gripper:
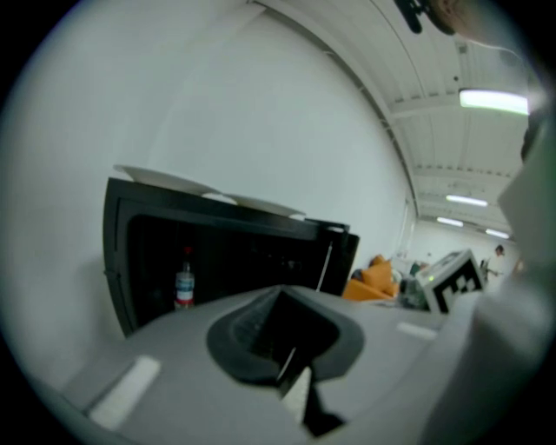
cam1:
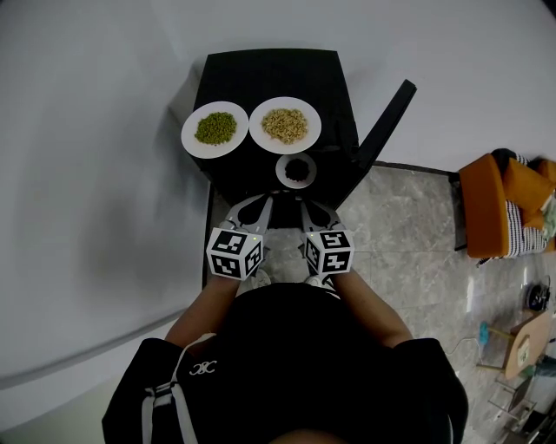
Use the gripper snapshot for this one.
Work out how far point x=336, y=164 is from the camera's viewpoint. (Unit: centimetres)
84.4 cm
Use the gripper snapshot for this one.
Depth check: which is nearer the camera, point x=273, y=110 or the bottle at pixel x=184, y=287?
the bottle at pixel x=184, y=287
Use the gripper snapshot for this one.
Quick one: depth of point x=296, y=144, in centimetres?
64.6 cm
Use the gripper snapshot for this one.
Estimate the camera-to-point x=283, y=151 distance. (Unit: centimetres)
61.3 cm
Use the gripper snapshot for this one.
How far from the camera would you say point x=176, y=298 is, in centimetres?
31.9 cm
